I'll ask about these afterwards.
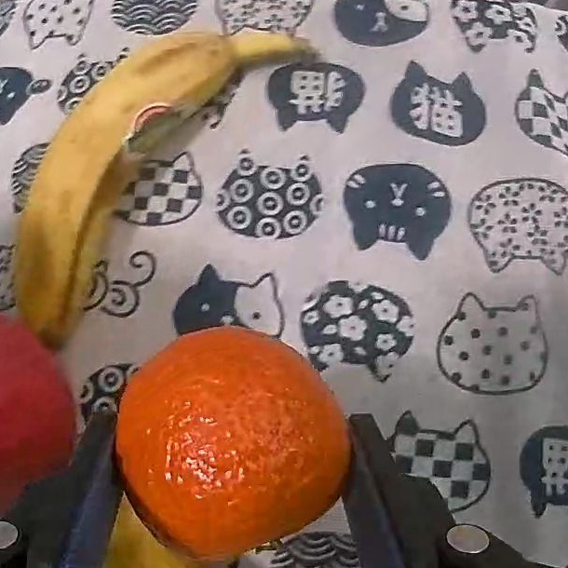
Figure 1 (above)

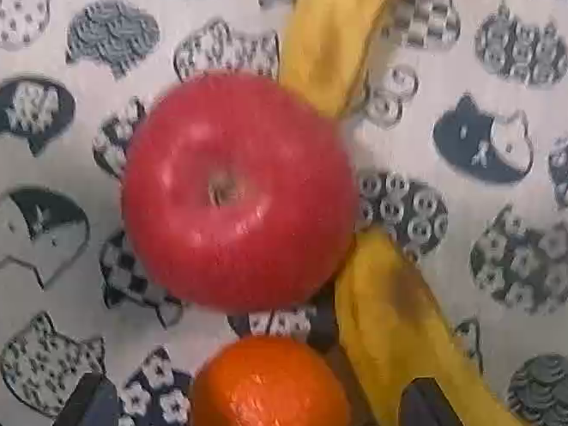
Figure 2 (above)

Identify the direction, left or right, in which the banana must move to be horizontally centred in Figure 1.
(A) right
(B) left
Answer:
(A) right
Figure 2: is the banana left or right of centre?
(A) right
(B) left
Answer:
(A) right
